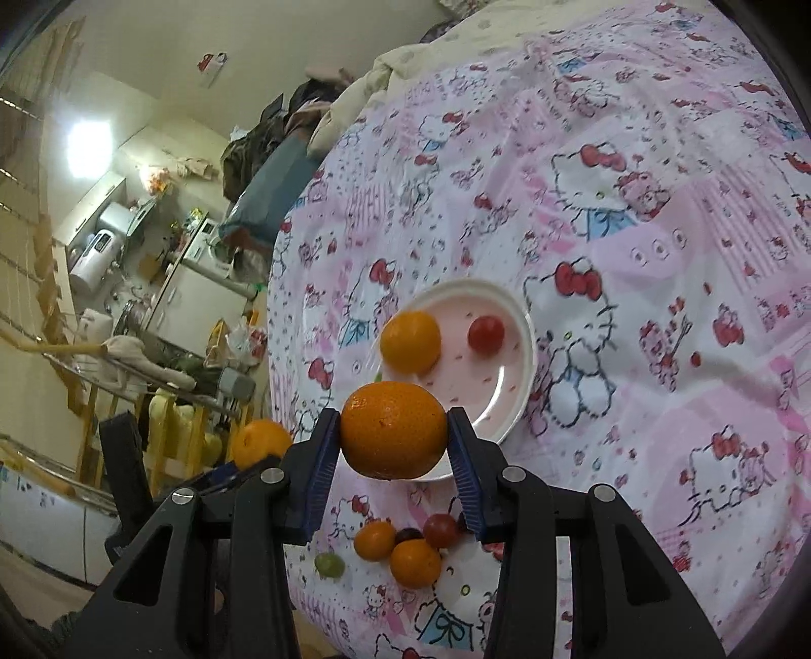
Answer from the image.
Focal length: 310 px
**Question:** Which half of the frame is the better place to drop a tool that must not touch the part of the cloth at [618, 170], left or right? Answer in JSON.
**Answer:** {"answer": "left"}

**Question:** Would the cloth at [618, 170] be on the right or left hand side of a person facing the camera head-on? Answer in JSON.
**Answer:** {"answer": "left"}

